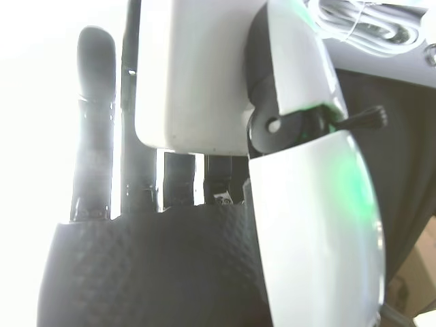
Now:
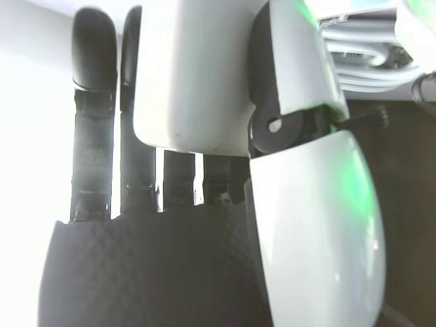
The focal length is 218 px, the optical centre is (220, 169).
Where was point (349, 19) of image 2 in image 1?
[384, 4]
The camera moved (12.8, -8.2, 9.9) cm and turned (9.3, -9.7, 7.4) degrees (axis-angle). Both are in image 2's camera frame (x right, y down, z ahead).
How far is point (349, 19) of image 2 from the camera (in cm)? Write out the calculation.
Same point in image 1: (384, 4)
Lens distortion: too large to triangulate
Depth by eye: about 15.1 cm
